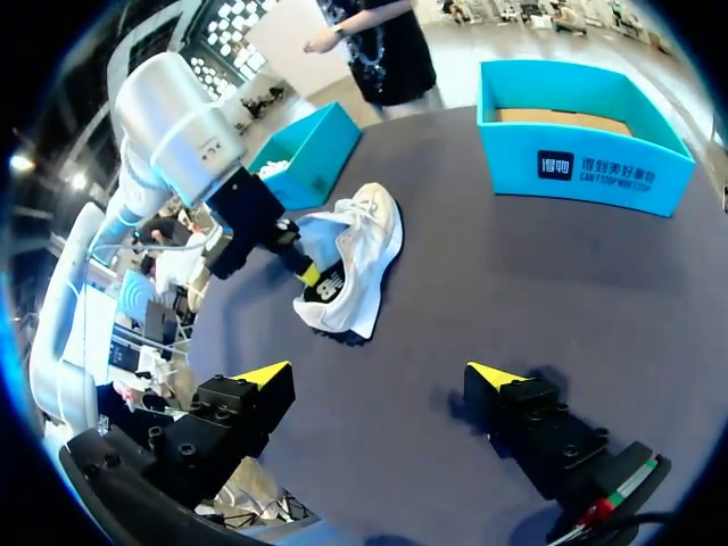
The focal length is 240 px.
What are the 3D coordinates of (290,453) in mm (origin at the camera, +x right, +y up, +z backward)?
(-171, -332, -345)

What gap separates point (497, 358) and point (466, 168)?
1.125 ft

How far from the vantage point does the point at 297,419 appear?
0.37 m

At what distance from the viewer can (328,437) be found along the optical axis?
328 mm

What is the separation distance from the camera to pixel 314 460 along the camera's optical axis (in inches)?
12.59

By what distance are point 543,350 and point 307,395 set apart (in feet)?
1.25

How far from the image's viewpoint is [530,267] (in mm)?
286

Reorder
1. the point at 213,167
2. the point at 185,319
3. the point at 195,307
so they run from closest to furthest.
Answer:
1. the point at 213,167
2. the point at 195,307
3. the point at 185,319

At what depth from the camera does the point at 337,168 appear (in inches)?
23.40

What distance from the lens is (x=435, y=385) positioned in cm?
29.2

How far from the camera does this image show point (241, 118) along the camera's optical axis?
4916 millimetres

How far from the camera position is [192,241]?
1446 mm

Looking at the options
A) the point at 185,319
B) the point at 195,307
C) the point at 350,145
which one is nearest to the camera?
the point at 350,145

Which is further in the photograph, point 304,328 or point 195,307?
point 195,307

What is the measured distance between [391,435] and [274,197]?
347mm

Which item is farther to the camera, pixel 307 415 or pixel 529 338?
pixel 307 415

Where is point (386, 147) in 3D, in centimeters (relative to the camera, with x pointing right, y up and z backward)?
(1.5, 34.5, -55.6)

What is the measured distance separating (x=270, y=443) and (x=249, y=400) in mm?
466

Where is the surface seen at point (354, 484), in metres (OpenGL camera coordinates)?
(-0.041, -0.321, -0.273)

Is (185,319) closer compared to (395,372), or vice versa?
(395,372)

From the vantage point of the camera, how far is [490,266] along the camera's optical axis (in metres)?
0.32

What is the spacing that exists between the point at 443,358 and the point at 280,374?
0.25m

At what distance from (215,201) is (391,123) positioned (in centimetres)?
59.4
